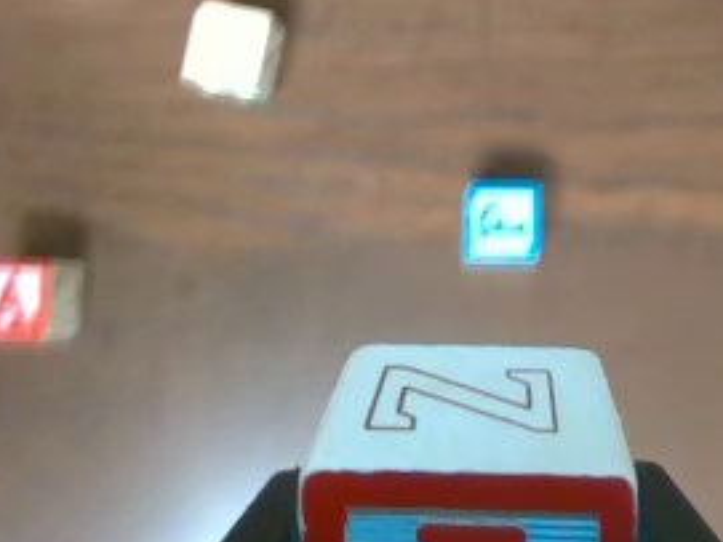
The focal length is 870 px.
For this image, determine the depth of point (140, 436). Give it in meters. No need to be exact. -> about 0.39 m
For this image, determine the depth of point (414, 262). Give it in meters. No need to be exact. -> about 0.37 m
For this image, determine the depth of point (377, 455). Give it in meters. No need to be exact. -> about 0.08 m
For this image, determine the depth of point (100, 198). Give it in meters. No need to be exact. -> about 0.39 m
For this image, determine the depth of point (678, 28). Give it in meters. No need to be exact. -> about 0.36 m
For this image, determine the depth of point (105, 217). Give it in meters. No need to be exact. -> about 0.39 m
